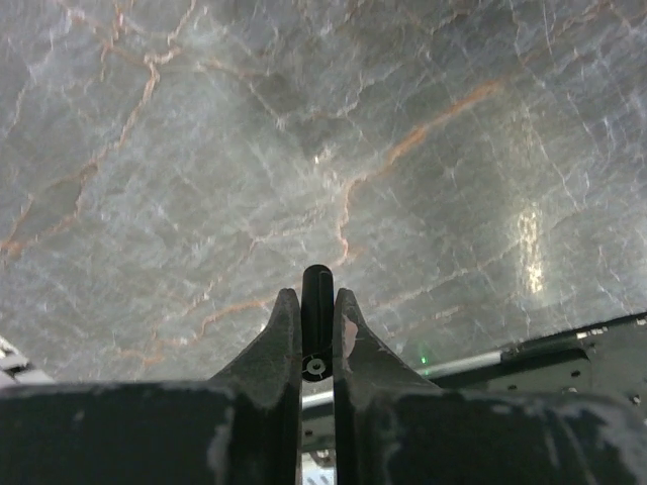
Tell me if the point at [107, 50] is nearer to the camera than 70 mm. No.
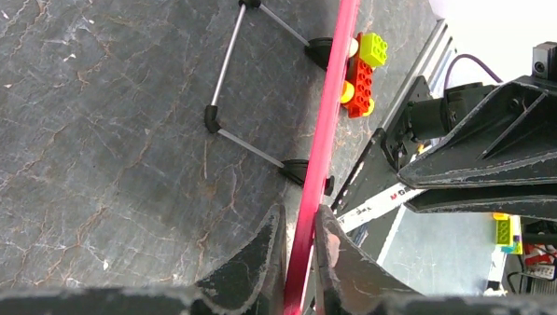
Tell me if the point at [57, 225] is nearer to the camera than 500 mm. Yes.
